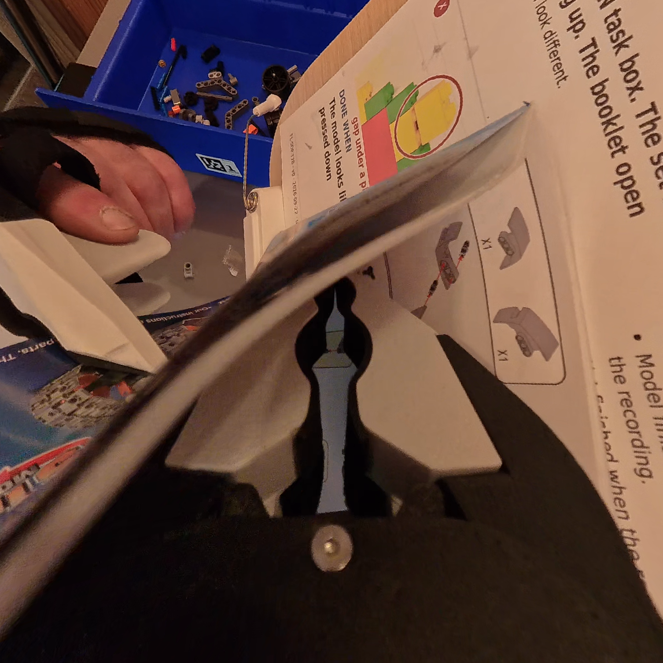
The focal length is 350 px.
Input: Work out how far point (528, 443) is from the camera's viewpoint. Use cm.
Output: 7.0 centimetres
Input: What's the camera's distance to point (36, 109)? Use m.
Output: 0.156 metres
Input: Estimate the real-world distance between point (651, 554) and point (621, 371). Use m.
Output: 0.041 metres
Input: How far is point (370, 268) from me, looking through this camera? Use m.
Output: 0.141 metres
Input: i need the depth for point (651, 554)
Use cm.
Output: 8.3 centimetres
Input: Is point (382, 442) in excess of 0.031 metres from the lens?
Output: yes
